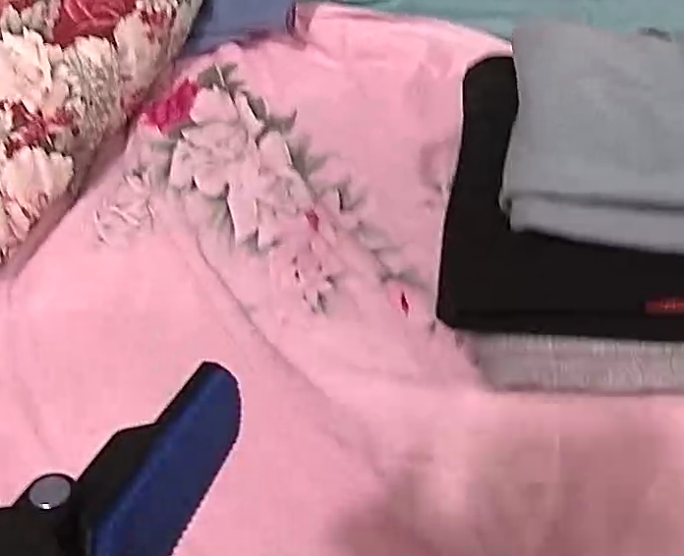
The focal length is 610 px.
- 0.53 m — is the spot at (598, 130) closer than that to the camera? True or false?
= true
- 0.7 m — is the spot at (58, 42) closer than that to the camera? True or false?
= true
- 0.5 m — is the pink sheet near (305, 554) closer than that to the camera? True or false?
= true
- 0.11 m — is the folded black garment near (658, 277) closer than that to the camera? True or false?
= false
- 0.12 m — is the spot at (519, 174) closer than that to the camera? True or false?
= false
